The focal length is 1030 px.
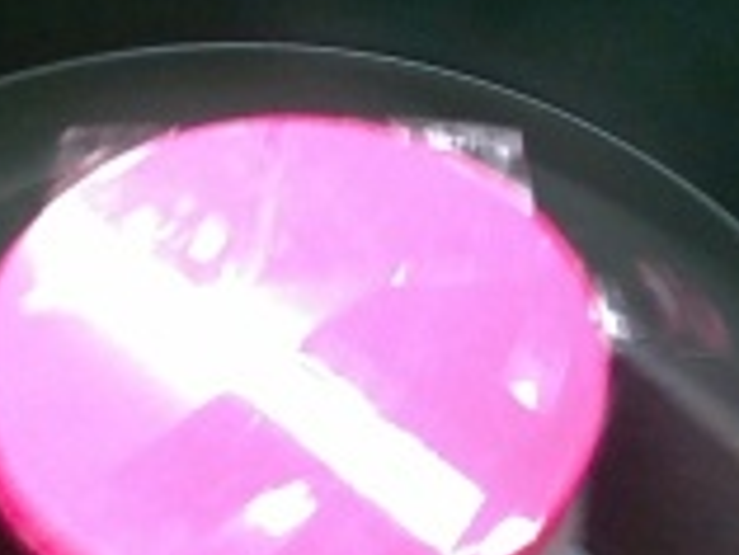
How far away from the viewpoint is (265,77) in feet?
0.93

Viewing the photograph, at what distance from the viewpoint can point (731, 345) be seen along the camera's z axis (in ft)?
0.78

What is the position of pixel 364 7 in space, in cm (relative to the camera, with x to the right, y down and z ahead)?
(-0.2, -7.2, 28.0)

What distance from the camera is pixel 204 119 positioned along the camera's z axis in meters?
0.27

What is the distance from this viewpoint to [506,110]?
0.28 meters

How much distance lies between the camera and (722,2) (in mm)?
239

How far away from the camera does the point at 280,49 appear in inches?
11.35

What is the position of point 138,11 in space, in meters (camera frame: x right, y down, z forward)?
(-0.063, -0.072, 0.276)

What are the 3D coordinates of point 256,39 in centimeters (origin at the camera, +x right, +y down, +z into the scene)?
(-3.2, -6.6, 28.8)

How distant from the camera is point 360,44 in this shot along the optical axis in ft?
0.94

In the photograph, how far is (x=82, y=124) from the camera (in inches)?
10.46

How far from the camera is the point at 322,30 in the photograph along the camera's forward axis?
28.5cm
